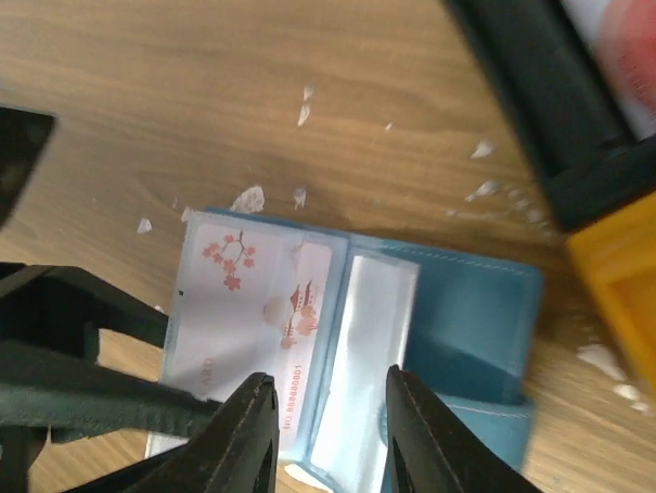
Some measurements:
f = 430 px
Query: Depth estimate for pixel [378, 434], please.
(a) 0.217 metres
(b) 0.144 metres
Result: b
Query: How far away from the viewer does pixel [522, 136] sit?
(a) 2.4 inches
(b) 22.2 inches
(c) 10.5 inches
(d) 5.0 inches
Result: d
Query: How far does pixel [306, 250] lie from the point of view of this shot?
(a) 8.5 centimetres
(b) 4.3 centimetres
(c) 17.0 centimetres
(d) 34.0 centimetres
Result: c
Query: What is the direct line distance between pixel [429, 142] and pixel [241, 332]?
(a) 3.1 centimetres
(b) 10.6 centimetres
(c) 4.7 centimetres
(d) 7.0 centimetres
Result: b
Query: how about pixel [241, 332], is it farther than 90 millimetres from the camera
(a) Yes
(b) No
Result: a
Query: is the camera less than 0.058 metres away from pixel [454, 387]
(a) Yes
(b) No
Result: b
